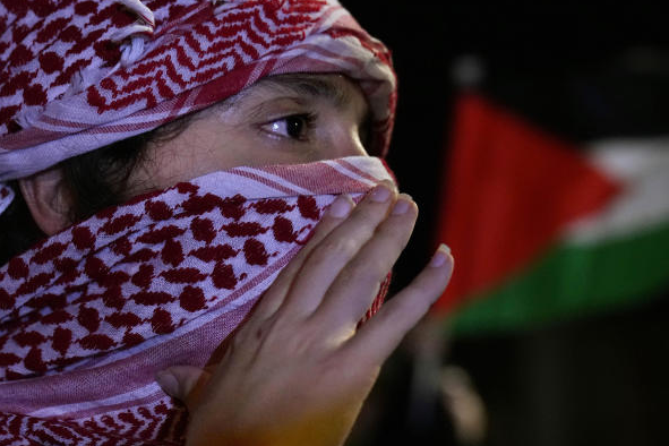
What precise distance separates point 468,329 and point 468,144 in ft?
2.61

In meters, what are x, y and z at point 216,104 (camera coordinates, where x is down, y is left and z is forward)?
(-0.15, 0.15, 1.43)

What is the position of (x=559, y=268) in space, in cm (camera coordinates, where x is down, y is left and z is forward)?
(20, -98, 482)

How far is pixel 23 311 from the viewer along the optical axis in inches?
55.1

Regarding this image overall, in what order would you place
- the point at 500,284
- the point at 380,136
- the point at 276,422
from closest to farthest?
the point at 276,422, the point at 380,136, the point at 500,284

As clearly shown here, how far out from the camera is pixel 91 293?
136cm

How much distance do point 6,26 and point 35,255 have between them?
325 millimetres

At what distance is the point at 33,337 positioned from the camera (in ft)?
4.49

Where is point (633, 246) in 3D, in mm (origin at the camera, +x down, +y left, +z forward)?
(101, -1299, 4818)

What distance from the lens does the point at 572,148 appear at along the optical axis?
15.8 ft

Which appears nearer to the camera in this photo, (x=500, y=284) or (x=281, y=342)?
(x=281, y=342)

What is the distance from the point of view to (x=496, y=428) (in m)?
9.81

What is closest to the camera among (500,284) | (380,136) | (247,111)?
(247,111)

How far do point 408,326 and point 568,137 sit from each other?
3.77m

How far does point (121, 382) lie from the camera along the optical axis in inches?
53.2

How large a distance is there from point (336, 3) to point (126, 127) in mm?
359

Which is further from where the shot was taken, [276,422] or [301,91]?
[301,91]

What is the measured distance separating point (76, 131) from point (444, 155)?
833cm

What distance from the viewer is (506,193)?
471 centimetres

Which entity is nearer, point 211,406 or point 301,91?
point 211,406

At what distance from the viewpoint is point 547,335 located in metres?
10.1

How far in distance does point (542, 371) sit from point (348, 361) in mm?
9172

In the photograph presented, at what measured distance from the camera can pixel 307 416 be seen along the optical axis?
120cm
